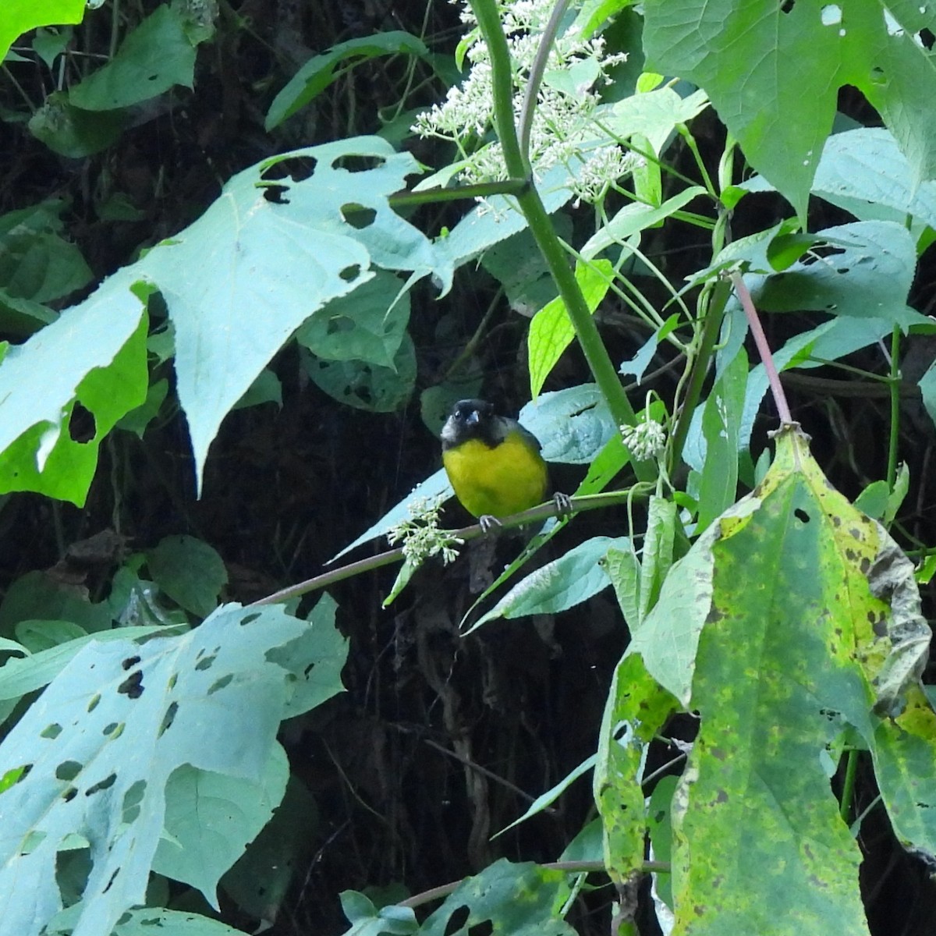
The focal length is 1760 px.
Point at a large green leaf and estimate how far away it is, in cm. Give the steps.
Location: (217, 299)
Endpoints: (0, 448), (416, 164)
Size in pixels = sqrt((416 - 0)**2 + (448 - 164)**2) = 504 px
Real size ~ 20.1 cm
Distance from the camera = focal length * real size / size in pixels = 1760 * 20.1 / 504 = 70.2 cm
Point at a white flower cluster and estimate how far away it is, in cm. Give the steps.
Location: (424, 533)
Endpoints: (406, 505), (446, 565)
Size in pixels = sqrt((446 - 406)**2 + (565 - 505)**2) = 72 px
Real size ~ 3.9 cm
Distance from the camera = focal length * real size / size in pixels = 1760 * 3.9 / 72 = 95.3 cm
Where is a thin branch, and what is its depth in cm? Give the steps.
Location: (763, 347)
Endpoints: (735, 271), (787, 424)
Size in pixels = sqrt((787 - 735)**2 + (424 - 271)**2) = 162 px
Real size ~ 7.5 cm
Distance from the camera = focal length * real size / size in pixels = 1760 * 7.5 / 162 = 81.5 cm
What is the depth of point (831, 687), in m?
0.71
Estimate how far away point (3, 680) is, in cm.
104.4
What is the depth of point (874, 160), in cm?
84.8
